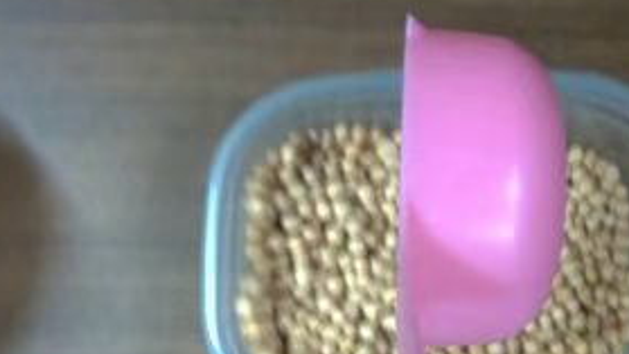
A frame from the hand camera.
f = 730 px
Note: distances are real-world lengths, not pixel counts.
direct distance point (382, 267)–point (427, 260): 4 inches
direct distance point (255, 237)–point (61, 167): 5 inches
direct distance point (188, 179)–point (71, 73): 3 inches
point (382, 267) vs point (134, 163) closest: point (382, 267)
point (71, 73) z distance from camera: 14 inches
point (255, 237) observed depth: 9 inches
